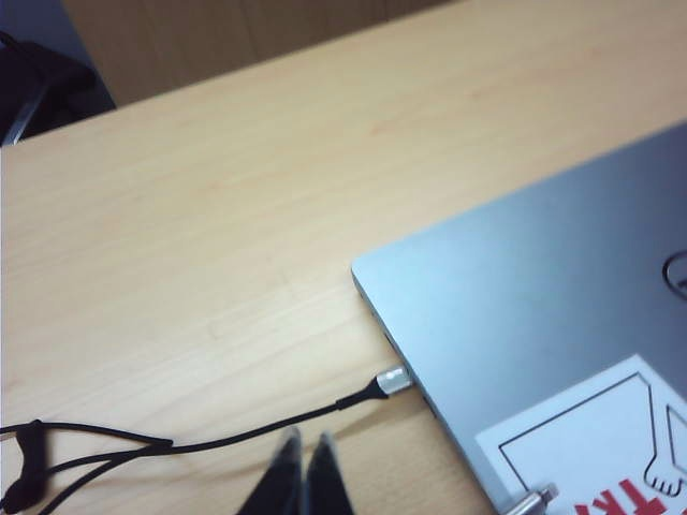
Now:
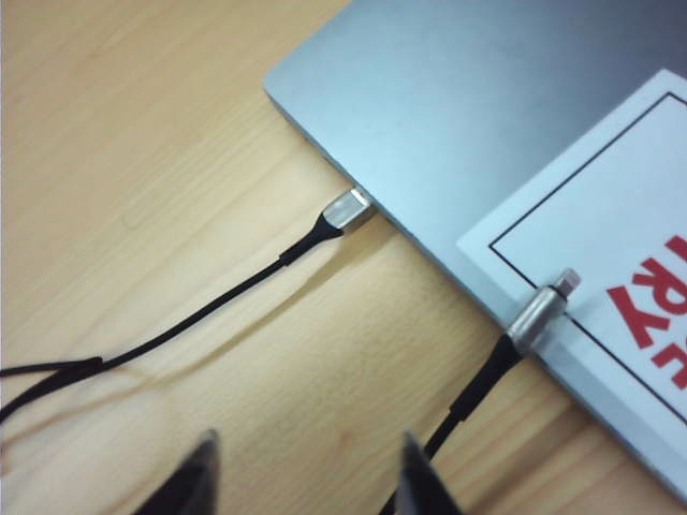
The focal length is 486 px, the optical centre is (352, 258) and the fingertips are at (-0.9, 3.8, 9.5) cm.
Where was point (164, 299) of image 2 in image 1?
[228, 406]
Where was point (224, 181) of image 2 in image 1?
[299, 323]
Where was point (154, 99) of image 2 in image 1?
[257, 238]
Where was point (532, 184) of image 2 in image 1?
[536, 409]
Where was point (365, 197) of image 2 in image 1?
[411, 376]
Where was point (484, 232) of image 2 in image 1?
[496, 434]
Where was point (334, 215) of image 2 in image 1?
[385, 382]
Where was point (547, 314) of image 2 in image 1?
[532, 512]
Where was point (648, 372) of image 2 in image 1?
out of view
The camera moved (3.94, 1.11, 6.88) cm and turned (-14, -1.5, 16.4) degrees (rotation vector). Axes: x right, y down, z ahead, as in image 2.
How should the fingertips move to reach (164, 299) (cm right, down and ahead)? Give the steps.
Match in image 1: (228, 406)
Lens distortion: small
Corrected for the turn = (228, 406) rotated by (14, 1.5, -16.4) degrees = (275, 309)
Parallax in x = 275 − 164 = 111 px
Pixels from centre = 275 − 352 = -77 px
Depth = (focal length × move right − pixels from centre × move ahead) / parallax = (486 × 3.94 − (-77) × 6.88) / 111 = (1914.84 − (-529.76)) / 111 = 2444.6 / 111 = 22.0 cm
Right of the camera = (x − centre x) × depth / focal length = (164 − 352) × 22.0 / 486 = -8.5 cm
Down from the camera = (y − centre y) × depth / focal length = (299 − 258) × 22.0 / 486 = 1.9 cm
Offset = (right, down, depth) − fingertips = (-8.5, 1.9, 22.0) − (-0.9, 3.8, 9.5) = (-7.6, -1.9, 12.5) cm
Between the fingers? no
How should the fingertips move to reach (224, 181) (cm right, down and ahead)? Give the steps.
Match in image 1: (299, 323)
Lens distortion: small
Corrected for the turn = (299, 323) rotated by (14, 1.5, -16.4) degrees = (315, 216)
Parallax in x = 315 − 224 = 91 px
Pixels from centre = 315 − 352 = -37 px
Depth = (focal length × move right − pixels from centre × move ahead) / parallax = (486 × 3.94 − (-37) × 6.88) / 91 = (1914.84 − (-254.56)) / 91 = 2169.4 / 91 = 23.8 cm
Right of the camera = (x − centre x) × depth / focal length = (224 − 352) × 23.8 / 486 = -6.3 cm
Down from the camera = (y − centre y) × depth / focal length = (181 − 258) × 23.8 / 486 = -3.8 cm
Offset = (right, down, depth) − fingertips = (-6.3, -3.8, 23.8) − (-0.9, 3.8, 9.5) = (-5.4, -7.6, 14.3) cm
Between the fingers? no
